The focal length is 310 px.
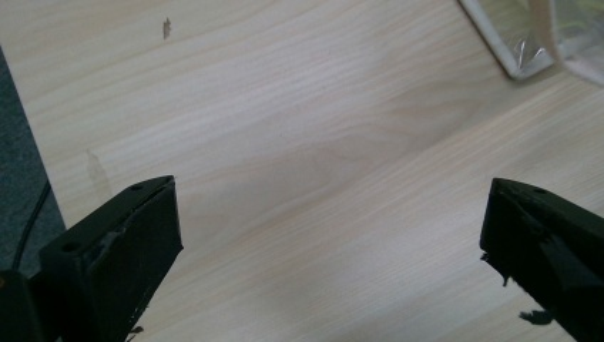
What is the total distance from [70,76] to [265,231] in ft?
0.58

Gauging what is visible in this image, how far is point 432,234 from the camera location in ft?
0.70

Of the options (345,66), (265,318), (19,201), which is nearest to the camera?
(265,318)

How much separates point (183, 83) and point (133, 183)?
0.256 feet

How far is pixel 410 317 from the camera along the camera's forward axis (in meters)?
0.21

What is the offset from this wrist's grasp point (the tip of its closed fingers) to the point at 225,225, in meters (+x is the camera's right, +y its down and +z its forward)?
(-0.061, 0.030, 0.096)

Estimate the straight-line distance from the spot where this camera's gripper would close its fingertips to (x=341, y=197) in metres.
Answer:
0.10

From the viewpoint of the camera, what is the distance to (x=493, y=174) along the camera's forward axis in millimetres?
222

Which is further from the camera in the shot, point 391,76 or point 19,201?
point 19,201

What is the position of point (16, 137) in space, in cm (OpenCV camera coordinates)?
(-78.5, -9.3, 84.3)

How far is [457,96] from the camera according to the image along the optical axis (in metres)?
0.23

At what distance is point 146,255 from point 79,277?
0.062 feet

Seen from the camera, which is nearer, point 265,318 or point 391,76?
point 265,318

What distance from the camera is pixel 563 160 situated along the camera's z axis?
8.87 inches

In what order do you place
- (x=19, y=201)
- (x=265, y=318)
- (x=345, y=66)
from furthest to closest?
(x=19, y=201), (x=345, y=66), (x=265, y=318)

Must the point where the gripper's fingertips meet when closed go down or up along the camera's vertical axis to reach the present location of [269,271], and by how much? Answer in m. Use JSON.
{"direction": "down", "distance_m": 0.060}

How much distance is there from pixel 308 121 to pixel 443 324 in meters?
0.17

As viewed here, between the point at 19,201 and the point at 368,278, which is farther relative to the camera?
the point at 19,201

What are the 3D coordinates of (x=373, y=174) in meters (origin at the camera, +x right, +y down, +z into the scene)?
(0.051, 0.002, 0.218)

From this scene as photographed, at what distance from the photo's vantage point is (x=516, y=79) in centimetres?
23.1

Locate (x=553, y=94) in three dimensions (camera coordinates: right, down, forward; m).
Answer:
(0.190, -0.058, 0.231)

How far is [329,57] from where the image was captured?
0.748 feet

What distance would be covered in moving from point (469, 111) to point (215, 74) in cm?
18.8

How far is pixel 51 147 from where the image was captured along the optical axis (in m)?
0.21

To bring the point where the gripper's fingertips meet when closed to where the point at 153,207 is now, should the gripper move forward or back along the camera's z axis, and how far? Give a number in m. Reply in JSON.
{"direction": "back", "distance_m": 0.036}

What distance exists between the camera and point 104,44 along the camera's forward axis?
0.22 meters

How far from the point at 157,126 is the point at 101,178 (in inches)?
2.03
